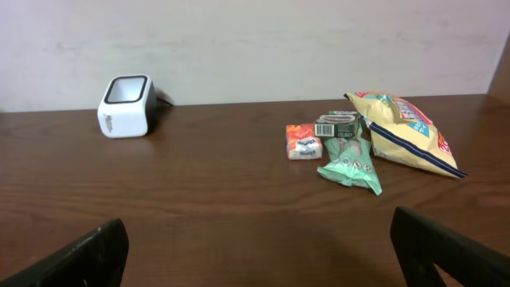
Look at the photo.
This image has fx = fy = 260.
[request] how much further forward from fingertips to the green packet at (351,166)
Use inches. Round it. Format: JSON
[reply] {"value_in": 9}
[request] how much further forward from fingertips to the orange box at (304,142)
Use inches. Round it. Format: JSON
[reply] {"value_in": 12}
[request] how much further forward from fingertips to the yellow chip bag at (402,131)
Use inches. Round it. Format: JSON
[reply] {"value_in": 10}
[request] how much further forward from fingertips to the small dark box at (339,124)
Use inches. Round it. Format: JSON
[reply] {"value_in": 12}
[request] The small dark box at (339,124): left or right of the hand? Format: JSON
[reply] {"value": "right"}
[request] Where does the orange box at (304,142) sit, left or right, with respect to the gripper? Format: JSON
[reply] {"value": "right"}
